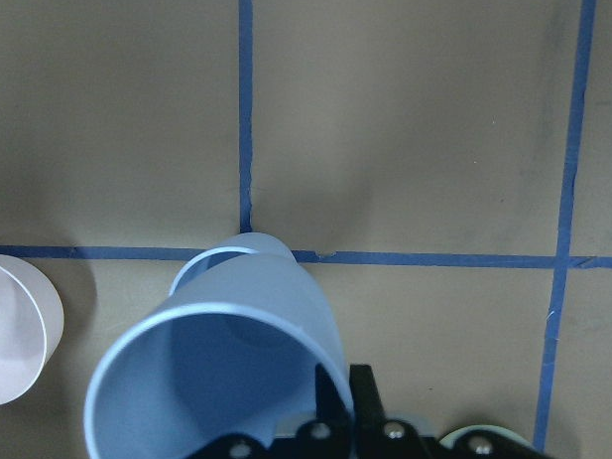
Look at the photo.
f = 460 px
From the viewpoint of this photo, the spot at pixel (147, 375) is 16.7cm away.
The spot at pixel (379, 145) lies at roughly 34.1cm from the camera.
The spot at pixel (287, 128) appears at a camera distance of 34.2cm.
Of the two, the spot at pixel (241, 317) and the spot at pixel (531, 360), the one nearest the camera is the spot at pixel (241, 317).
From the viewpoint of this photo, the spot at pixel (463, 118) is 33.6cm away.
